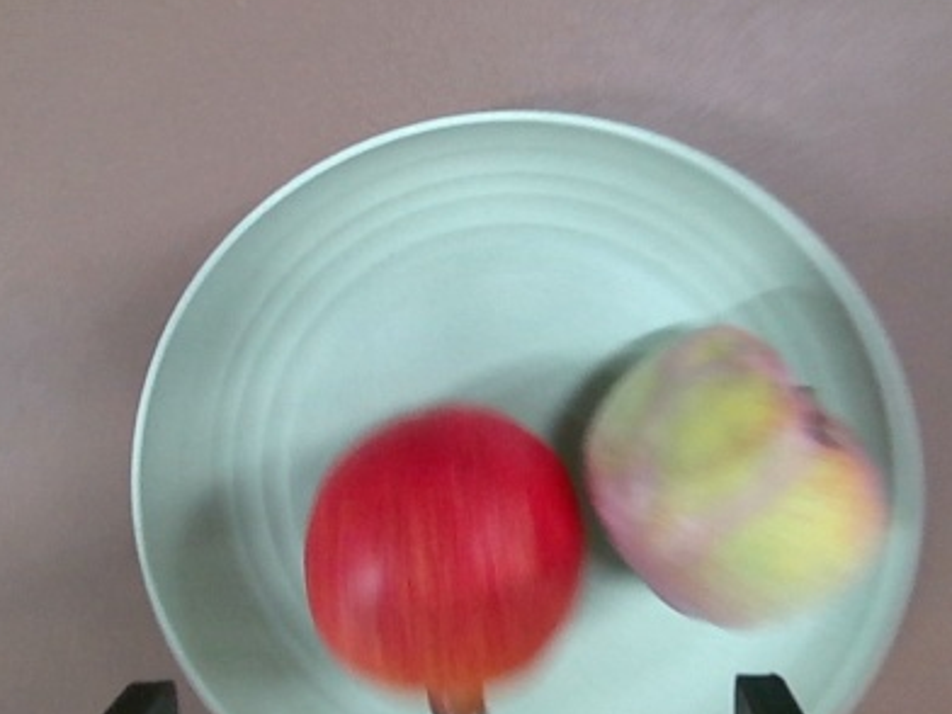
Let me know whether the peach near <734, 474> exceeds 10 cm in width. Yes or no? No.
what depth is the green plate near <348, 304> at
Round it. 28 cm.
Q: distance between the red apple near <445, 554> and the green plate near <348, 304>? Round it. 9 cm.
